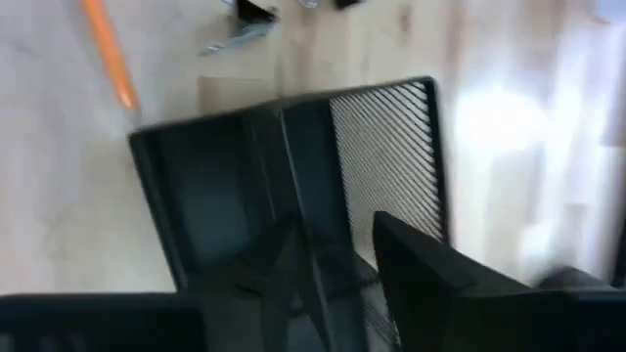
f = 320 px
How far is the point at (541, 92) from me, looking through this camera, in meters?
0.255 m.
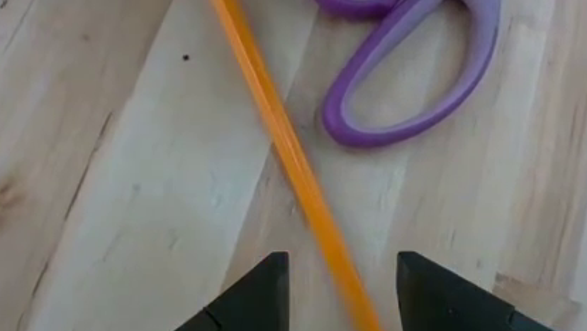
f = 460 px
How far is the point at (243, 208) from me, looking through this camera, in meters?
0.139 m.
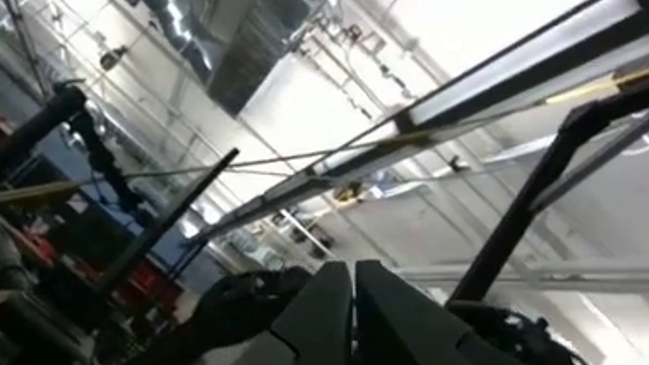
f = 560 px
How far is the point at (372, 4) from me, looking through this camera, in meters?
2.896 m.
